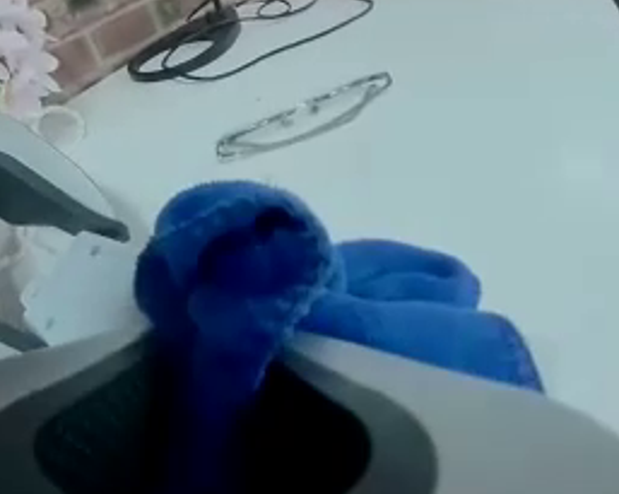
[request] In this image, is the surface at (x=256, y=44) over 50 cm away from the camera?
A. Yes
B. No
[reply] B
[request] between the surface at (x=376, y=13) and the surface at (x=10, y=309) which is further from camera
A. the surface at (x=10, y=309)
B. the surface at (x=376, y=13)
[reply] B
[request] Tell me the distance from the viewpoint to the surface at (x=143, y=186).
A. 24.1 cm
B. 43.0 cm
[reply] A
